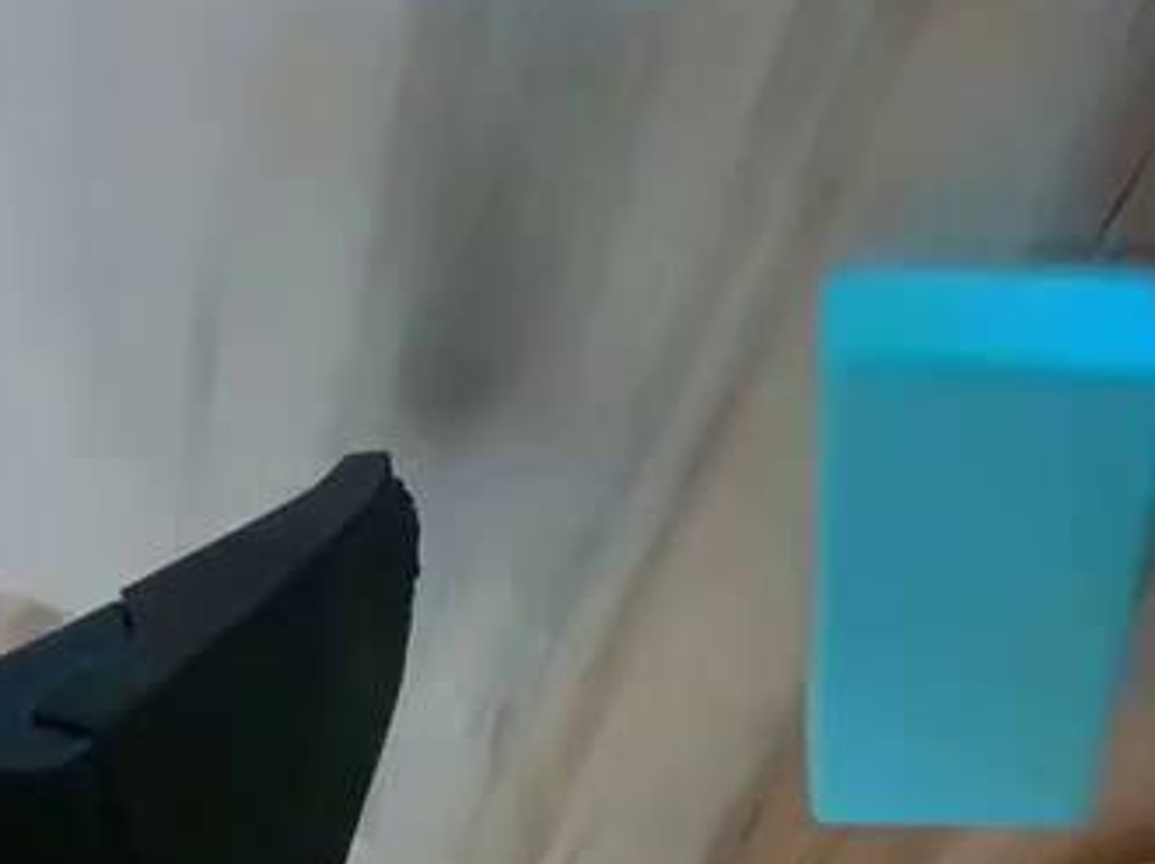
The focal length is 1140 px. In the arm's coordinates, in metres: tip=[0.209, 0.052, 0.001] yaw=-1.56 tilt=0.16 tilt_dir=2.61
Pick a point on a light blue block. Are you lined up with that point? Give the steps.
Light blue block: pixel (992, 536)
Spot straight below the gripper: (793, 510)
Gap right in the picture ~ 0.017 m
Gap up in the picture ~ 0.006 m, ignoring height (the point only appears below the landing spot because of the viewpoint)
Picture right, in the arm's axes = (cos(yaw), sin(yaw)) = (cos(-1.56), sin(-1.56)) = (0.011, -1.000)
Picture up, in the arm's axes = (-sin(yaw), cos(yaw)) = (1.000, 0.011)
Move = gap right * picture right + gap up * picture up = 0.017 * (0.011, -1.000) + 0.006 * (1.000, 0.011) = (0.006, -0.017) m
New position = tip + move = (0.209, 0.052) + (0.006, -0.017) = (0.215, 0.035) m
Distance to move = sqrt(0.006**2 + (-0.017)**2) = 0.018 m
Lined up (within 0.02 m)? 0.018 < 0.02, so yes
